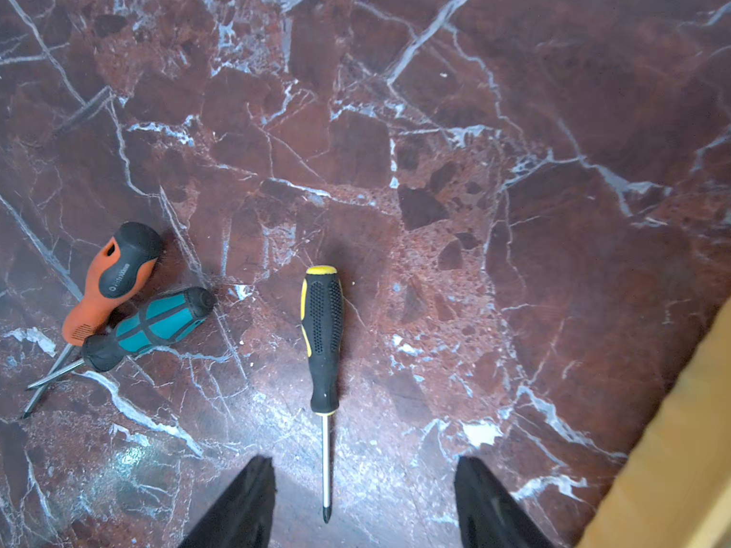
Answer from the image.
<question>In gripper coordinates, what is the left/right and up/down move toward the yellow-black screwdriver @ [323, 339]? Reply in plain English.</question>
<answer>Shift 25 mm to the left and 21 mm down.</answer>
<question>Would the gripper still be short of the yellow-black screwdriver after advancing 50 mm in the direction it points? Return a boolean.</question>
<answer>True</answer>
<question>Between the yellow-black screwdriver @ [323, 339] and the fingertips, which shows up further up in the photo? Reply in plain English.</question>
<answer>In the photo, the yellow-black screwdriver @ [323, 339] appears further up.</answer>
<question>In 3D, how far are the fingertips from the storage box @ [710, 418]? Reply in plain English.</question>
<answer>148 mm.</answer>
